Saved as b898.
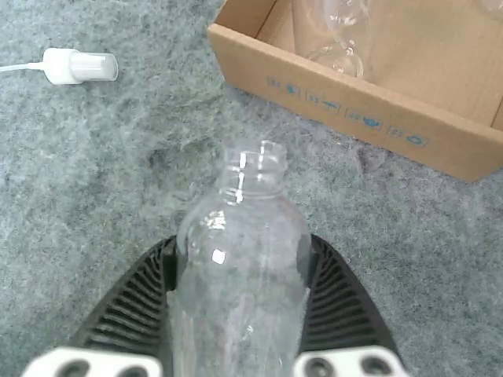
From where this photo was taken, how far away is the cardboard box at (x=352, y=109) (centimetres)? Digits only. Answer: 19.6
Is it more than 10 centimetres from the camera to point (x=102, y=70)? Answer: yes
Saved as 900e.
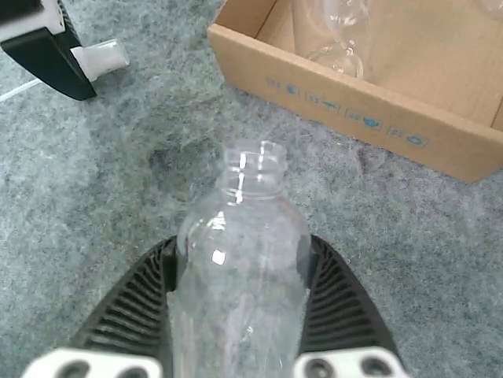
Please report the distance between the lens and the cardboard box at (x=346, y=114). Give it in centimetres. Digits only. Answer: 20.4
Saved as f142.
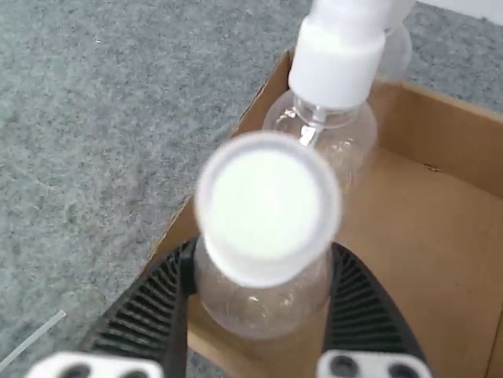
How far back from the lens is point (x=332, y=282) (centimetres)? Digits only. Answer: 11.0
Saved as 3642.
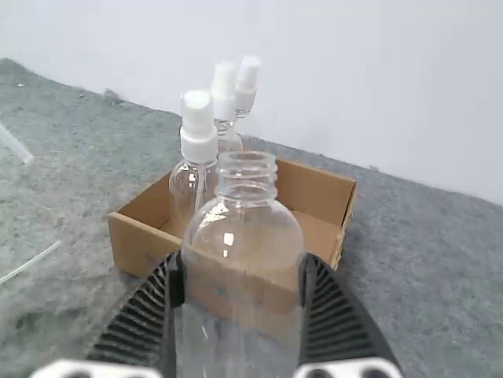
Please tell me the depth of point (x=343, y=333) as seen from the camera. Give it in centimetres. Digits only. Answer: 8.7
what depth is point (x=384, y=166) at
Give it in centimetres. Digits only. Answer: 45.6
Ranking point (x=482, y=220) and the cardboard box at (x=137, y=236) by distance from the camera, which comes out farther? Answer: point (x=482, y=220)
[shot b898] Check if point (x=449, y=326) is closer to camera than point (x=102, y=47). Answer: yes
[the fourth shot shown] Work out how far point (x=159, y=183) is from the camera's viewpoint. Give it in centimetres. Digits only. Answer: 30.6
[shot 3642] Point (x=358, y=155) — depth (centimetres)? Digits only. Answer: 46.1
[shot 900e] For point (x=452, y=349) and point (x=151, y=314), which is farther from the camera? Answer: point (x=452, y=349)
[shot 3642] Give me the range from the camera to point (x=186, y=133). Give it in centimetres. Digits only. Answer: 20.8
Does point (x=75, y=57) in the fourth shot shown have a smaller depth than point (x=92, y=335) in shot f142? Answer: no
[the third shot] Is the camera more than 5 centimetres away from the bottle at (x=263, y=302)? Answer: yes
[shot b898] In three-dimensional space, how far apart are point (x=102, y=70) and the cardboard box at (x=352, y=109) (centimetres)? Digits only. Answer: 17.7
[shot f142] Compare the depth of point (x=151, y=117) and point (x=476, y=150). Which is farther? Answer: point (x=151, y=117)
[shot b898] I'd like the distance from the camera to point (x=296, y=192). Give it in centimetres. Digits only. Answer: 22.0
